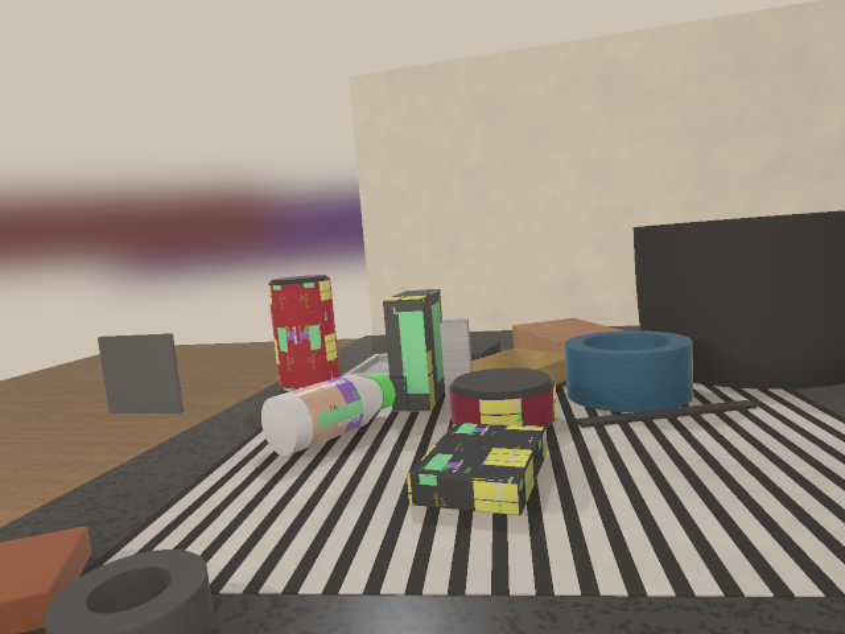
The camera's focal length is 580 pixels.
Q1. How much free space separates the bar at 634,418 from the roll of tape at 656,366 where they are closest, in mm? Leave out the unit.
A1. 5

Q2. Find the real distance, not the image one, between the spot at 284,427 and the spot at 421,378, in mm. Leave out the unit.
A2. 134

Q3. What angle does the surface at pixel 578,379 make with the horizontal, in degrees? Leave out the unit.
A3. 90

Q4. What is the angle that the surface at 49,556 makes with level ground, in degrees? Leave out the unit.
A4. 0

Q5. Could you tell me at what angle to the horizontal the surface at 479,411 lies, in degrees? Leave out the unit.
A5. 90

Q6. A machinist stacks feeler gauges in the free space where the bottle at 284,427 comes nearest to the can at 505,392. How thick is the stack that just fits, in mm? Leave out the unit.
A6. 51

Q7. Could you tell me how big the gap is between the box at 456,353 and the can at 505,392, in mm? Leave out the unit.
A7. 6

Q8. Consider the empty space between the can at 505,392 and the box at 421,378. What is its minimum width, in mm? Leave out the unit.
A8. 29

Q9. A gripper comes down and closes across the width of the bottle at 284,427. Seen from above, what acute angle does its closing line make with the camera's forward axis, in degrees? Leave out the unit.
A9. 48

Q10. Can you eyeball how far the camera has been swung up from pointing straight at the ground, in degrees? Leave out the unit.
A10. 82

